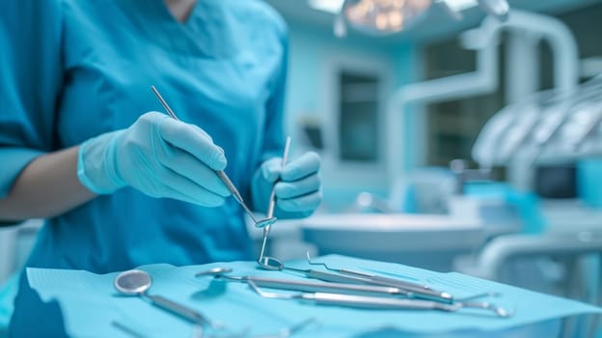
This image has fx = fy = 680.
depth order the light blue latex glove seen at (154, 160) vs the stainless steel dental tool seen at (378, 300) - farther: The light blue latex glove.
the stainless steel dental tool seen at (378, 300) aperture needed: 8 mm.
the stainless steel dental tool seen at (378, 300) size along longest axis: 190 mm.
